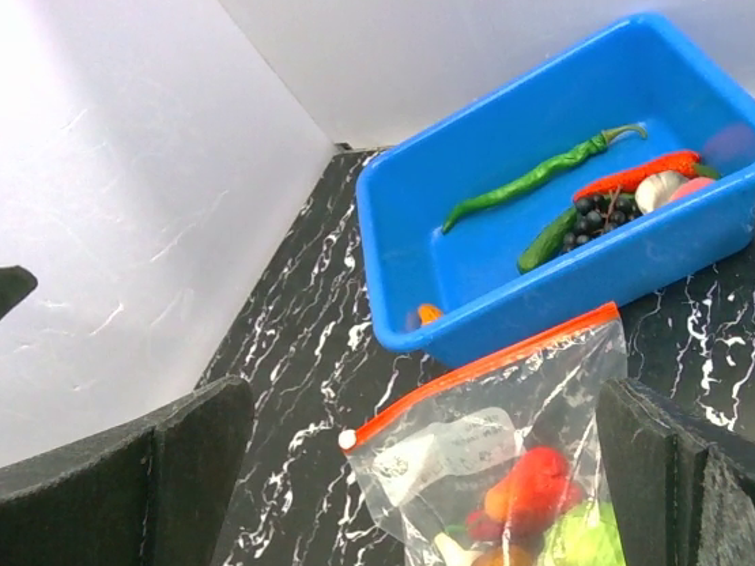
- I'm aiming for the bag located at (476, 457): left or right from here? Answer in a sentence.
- The bag located at (476, 457) is positioned to the gripper's right.
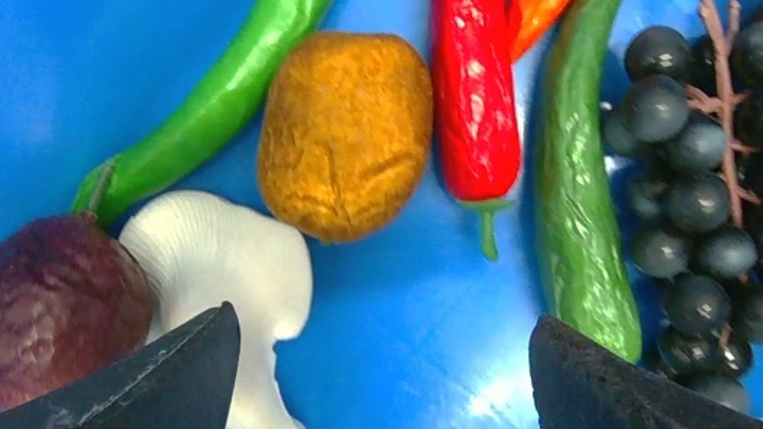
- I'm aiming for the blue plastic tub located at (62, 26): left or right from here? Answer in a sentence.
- The blue plastic tub located at (62, 26) is positioned to the gripper's left.
